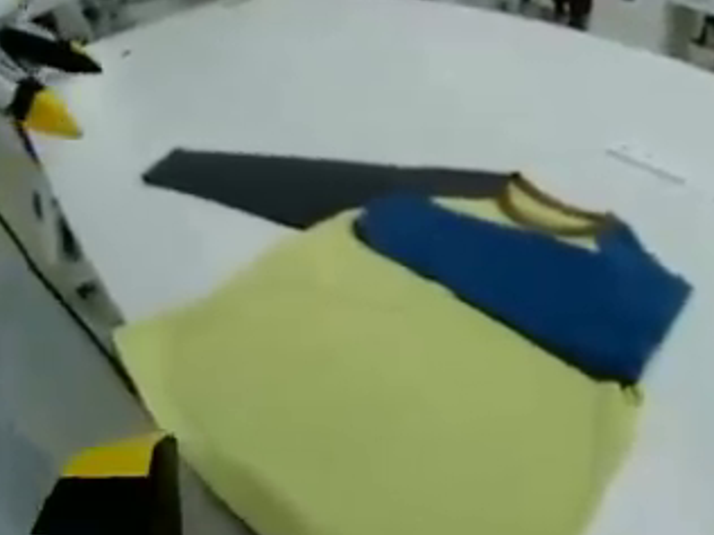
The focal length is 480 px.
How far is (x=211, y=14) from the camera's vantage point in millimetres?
1428

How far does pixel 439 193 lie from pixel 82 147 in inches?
24.47

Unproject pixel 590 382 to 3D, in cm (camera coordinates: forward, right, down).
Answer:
(31.8, 17.0, 8.9)

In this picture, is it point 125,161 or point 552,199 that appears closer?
point 552,199

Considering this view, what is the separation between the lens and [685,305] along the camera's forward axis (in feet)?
1.17

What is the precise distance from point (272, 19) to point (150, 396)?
1222mm

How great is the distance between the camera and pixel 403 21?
112.1 centimetres

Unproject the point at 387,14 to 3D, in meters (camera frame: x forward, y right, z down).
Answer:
(1.184, 0.060, -0.691)

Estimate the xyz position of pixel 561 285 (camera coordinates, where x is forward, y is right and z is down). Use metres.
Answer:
(0.388, 0.176, 0.017)

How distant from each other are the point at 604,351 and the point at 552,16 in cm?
422.9

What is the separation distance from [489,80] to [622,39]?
6.019ft

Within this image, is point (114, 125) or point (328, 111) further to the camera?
point (114, 125)

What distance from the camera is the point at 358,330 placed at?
1.256 feet

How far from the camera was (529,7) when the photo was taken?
3413mm

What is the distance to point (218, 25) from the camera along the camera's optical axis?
127.7 cm

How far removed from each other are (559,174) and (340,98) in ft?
1.27

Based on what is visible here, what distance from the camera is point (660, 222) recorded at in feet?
1.47

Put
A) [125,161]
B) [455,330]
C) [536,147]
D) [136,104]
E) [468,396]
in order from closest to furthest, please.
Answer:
[468,396], [455,330], [536,147], [125,161], [136,104]

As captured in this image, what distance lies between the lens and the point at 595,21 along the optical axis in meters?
2.02

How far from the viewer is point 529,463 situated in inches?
11.04

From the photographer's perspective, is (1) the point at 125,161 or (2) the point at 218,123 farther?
(2) the point at 218,123

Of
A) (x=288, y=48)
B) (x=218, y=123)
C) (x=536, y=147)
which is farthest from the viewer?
(x=288, y=48)

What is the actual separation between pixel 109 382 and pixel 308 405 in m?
0.18
